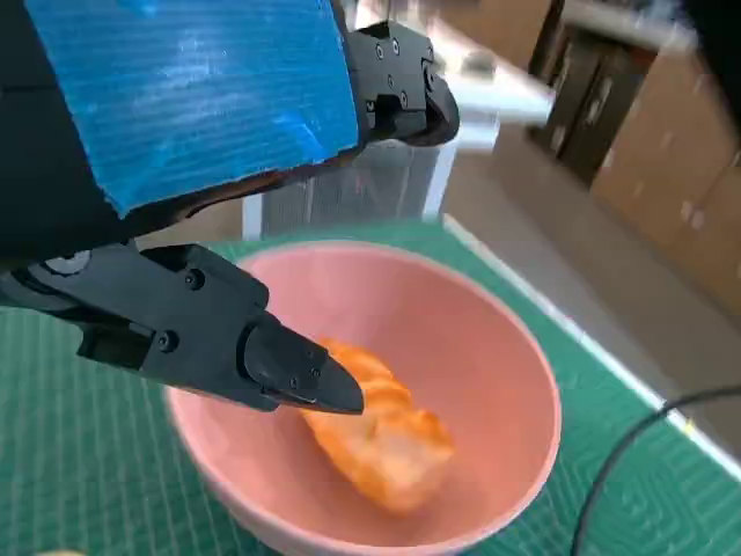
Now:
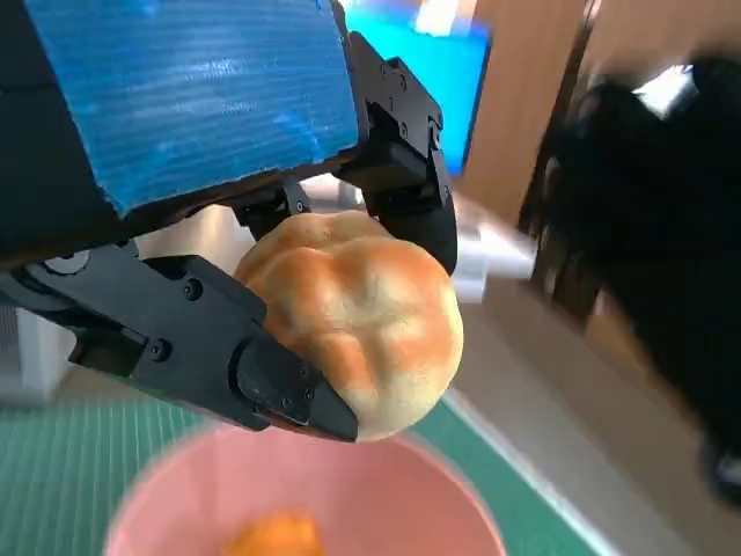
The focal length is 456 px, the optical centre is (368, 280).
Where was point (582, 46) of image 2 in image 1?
out of view
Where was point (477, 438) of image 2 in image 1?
[499, 278]
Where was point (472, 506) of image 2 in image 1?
[513, 326]
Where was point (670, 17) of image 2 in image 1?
out of view
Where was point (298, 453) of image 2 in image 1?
[333, 287]
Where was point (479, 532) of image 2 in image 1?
[521, 348]
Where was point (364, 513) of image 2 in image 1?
[401, 340]
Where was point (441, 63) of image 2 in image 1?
out of view
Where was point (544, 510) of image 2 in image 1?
[565, 339]
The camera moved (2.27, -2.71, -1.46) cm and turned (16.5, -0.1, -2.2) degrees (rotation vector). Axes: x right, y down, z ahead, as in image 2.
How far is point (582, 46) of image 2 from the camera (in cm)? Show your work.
Match in image 1: out of view, so can't triangulate
Estimated depth ≈ 247.0 cm
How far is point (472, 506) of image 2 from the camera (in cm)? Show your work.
Match in image 1: (513, 326)
Lens distortion: small
Corrected for the turn = (513, 326) rotated by (-16.5, 0.1, 2.2) degrees = (520, 473)
Shift in x = 520 − 472 = 48 px
Pixels from centre = 520 − 368 = 152 px
Depth = (focal length × move right − pixels from centre × move ahead) / shift = (456 × 2.27 − 152 × (-1.46)) / 48 = (1035.12 − (-221.92)) / 48 = 1257.04 / 48 = 26.2 cm
